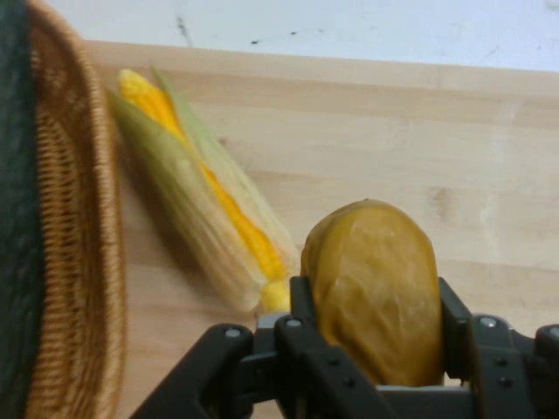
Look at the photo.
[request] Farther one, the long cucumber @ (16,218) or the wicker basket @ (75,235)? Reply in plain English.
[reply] My answer is the wicker basket.
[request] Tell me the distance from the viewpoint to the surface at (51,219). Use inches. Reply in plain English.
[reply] 13.9 inches, roughly.
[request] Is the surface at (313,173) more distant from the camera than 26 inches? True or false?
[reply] False
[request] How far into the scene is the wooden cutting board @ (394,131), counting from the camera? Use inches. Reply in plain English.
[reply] 14.4 inches.
